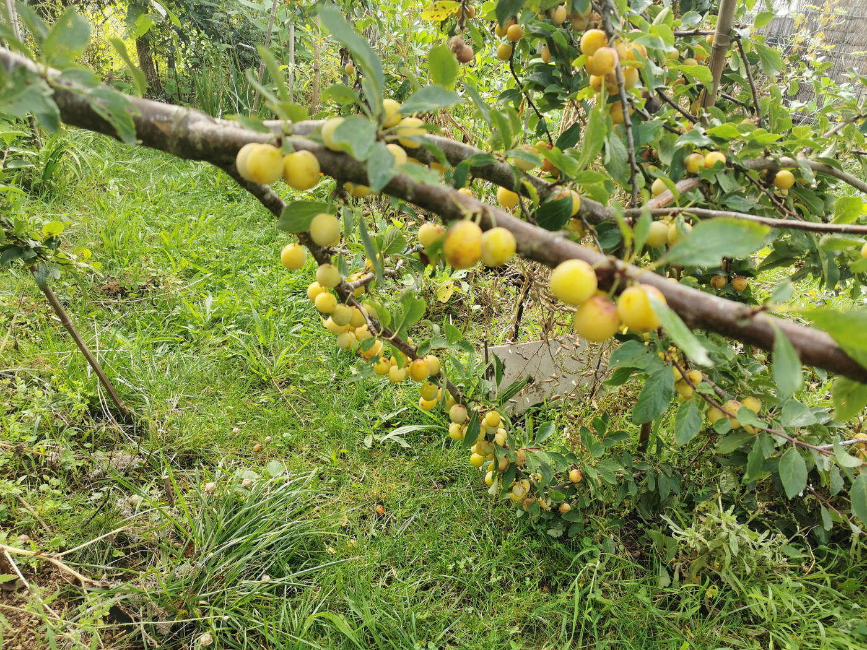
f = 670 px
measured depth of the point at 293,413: 119 centimeters
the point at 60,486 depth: 99 centimeters
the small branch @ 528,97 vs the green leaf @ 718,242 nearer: the green leaf
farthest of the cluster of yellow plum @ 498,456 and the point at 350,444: the point at 350,444
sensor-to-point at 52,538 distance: 91 centimeters
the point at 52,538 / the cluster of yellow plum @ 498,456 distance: 62 centimeters
